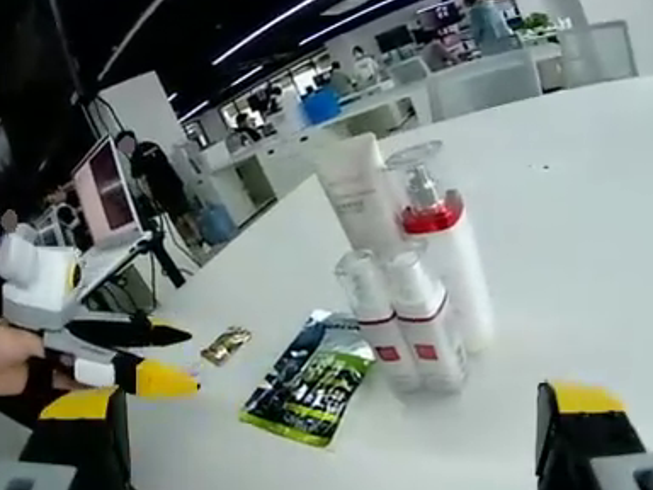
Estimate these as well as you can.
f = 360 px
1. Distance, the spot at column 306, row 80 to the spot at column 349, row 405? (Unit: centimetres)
Around 559.7 centimetres.
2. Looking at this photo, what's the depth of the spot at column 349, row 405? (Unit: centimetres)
Around 27.1 centimetres.
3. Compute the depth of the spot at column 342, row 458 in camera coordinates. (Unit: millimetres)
Estimated at 228 millimetres.
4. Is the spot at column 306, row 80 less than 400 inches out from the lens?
yep
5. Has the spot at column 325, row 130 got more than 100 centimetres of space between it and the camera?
yep
